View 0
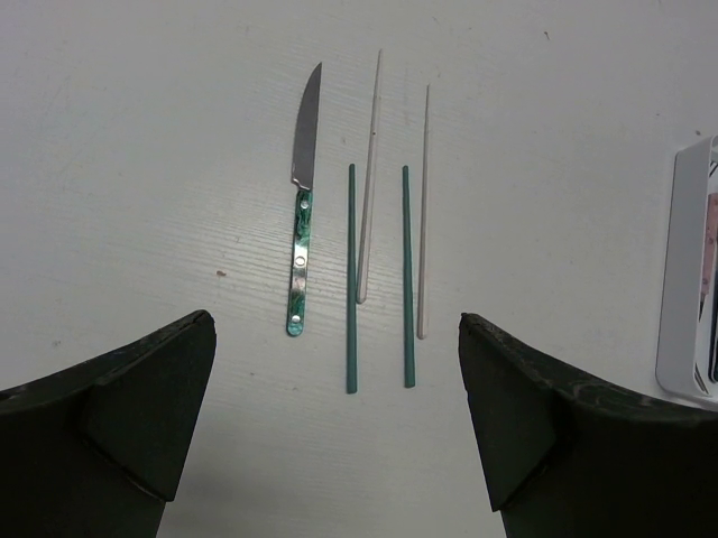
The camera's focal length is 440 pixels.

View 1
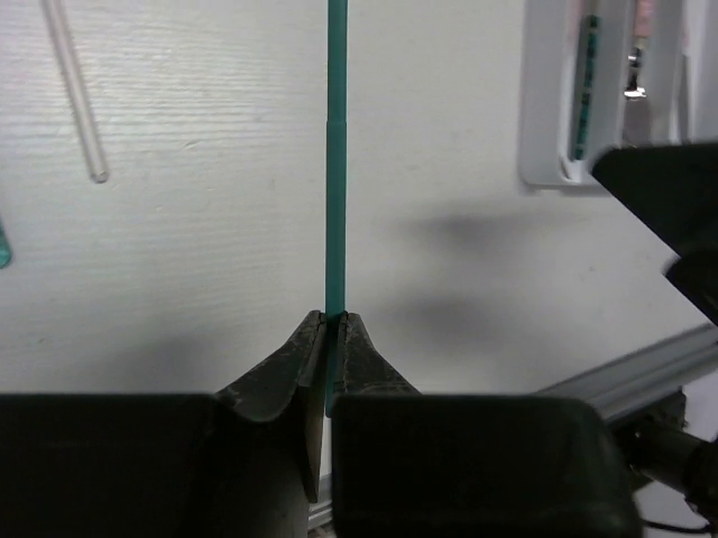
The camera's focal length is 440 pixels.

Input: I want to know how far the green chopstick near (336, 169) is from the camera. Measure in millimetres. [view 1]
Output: 135 mm
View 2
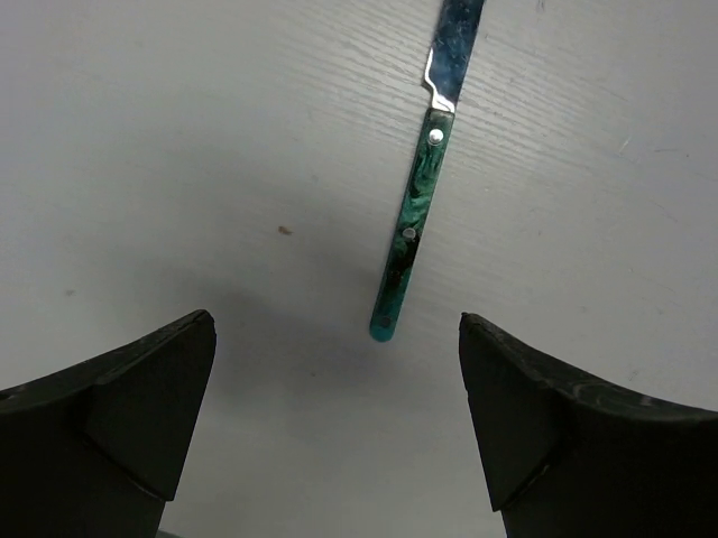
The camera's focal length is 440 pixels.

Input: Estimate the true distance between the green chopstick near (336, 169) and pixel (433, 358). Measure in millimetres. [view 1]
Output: 239 mm
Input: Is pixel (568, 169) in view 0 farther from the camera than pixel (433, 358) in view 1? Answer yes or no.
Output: yes
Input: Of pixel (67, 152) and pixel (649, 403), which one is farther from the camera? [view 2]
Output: pixel (67, 152)
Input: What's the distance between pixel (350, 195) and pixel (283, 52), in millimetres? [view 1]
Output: 92 mm
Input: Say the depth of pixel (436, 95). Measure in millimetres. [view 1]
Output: 306 mm
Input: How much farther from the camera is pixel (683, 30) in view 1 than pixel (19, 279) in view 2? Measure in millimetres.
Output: 199 mm
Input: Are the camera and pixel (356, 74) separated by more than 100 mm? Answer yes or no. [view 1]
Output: yes
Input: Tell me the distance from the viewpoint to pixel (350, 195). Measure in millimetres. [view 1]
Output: 285 mm
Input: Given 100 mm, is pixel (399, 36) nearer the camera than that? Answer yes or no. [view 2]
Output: no
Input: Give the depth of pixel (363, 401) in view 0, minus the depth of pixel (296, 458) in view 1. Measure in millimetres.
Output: 275 mm
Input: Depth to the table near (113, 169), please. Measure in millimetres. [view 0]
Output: 329 mm
